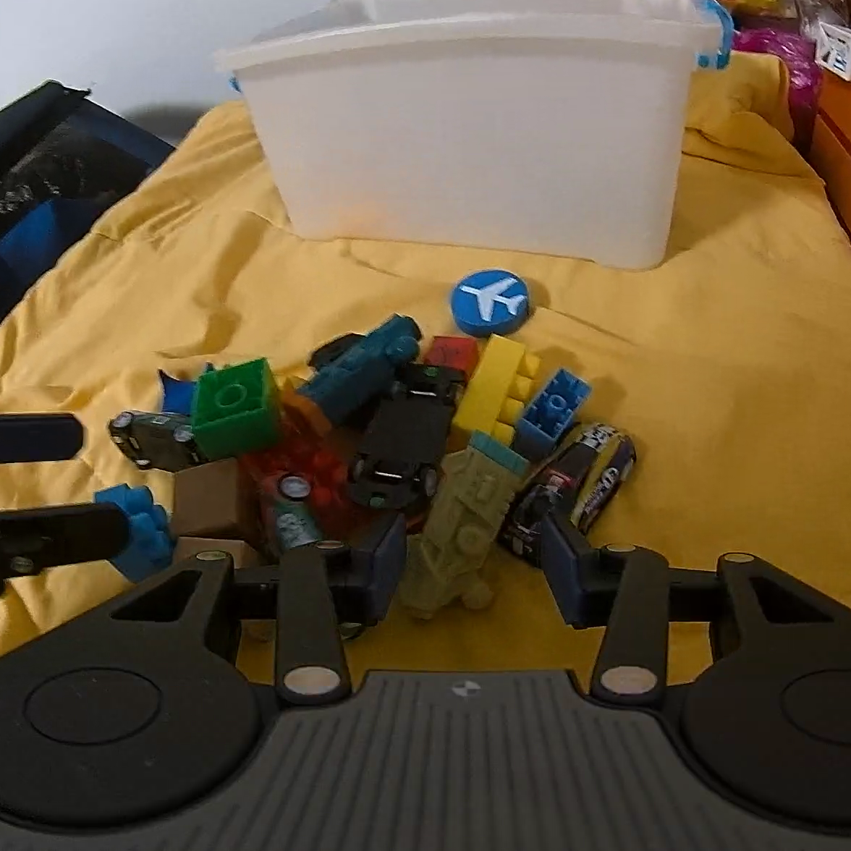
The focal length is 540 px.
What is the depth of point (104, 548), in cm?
13.3
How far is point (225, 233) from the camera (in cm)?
33.6
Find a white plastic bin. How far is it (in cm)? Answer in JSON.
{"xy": [472, 128], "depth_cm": 24.0}
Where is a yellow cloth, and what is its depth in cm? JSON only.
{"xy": [733, 417], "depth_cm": 20.4}
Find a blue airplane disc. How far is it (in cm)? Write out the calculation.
Pixel: (490, 300)
Edges: (450, 308), (529, 298)
Apparent span = √((529 - 450)² + (308 - 298)²) = 80 px
True span ≈ 3.9 cm
Depth = focal length × true span / apparent span = 540 × 3.9 / 80 = 26.3 cm
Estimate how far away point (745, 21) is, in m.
0.40
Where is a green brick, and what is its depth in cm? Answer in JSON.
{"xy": [234, 407], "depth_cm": 18.6}
